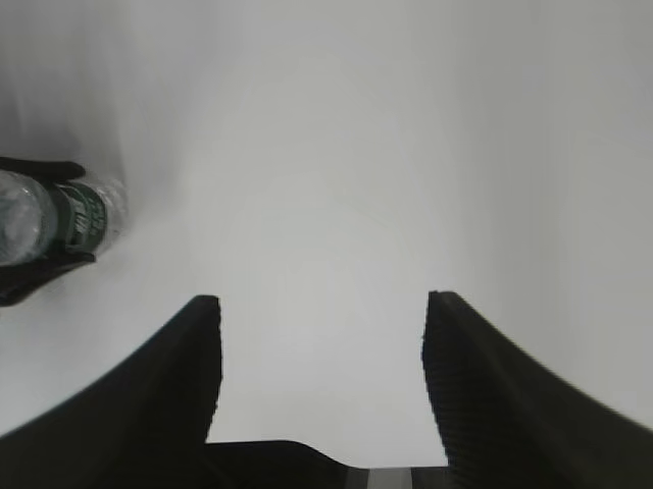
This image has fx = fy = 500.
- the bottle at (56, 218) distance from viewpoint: 12.1 inches
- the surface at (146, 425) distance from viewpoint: 2.9 inches
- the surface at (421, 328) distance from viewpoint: 14.3 inches
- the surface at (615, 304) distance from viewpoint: 13.4 inches
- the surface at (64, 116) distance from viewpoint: 15.0 inches
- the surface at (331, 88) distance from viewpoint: 13.9 inches
